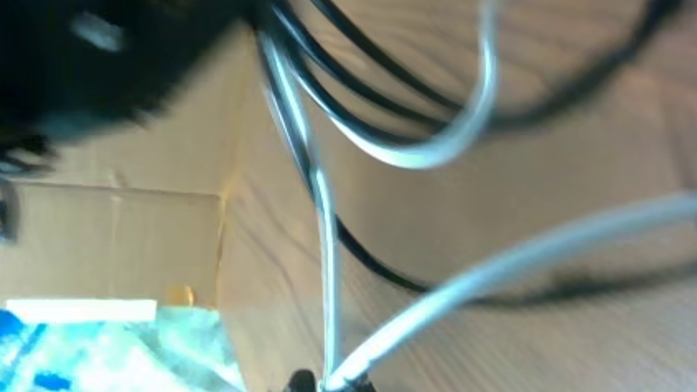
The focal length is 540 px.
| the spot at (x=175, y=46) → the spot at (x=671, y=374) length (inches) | 7.7 |
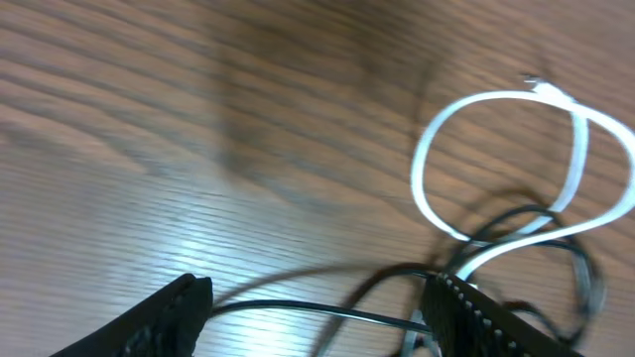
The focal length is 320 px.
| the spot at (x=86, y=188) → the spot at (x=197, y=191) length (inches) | 2.1 |
